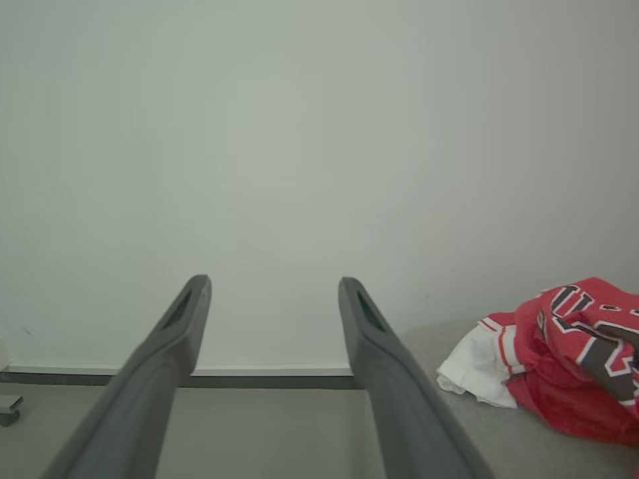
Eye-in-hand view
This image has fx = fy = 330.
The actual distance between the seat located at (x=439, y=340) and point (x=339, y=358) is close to 38 cm.
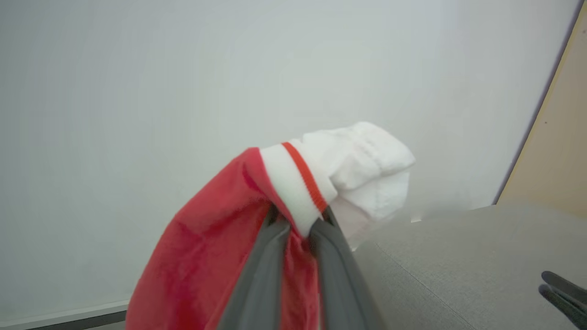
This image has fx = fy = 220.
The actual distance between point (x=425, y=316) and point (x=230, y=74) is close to 63 cm.
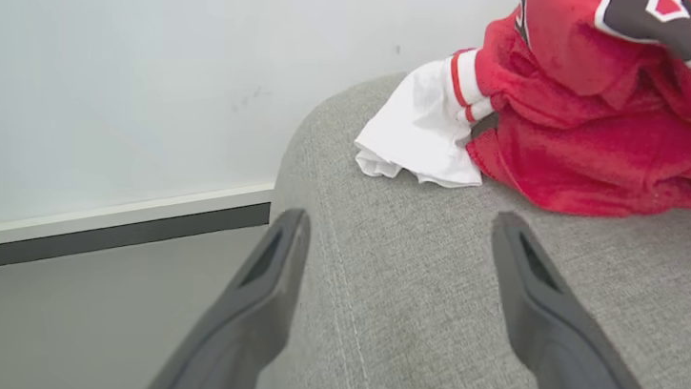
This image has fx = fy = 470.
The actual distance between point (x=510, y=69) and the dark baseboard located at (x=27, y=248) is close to 69 cm.
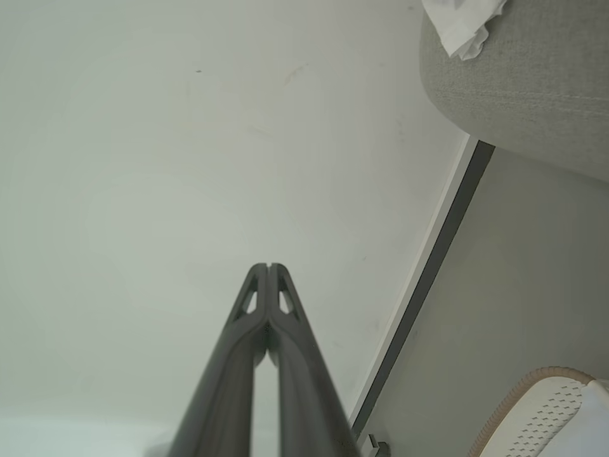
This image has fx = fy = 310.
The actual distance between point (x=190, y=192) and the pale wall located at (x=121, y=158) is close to 14 cm.
